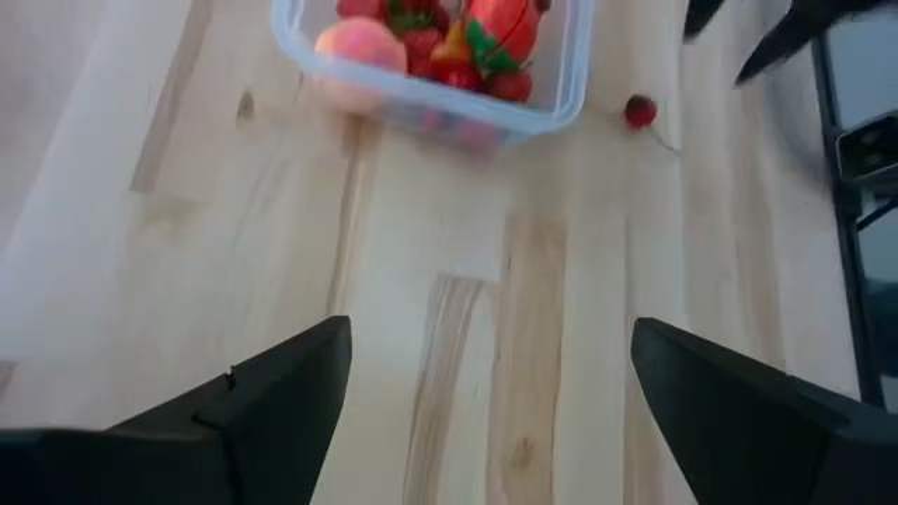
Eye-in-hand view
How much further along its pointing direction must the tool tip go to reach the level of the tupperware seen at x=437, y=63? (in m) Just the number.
0.200
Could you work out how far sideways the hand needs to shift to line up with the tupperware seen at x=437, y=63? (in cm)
left: 2.0
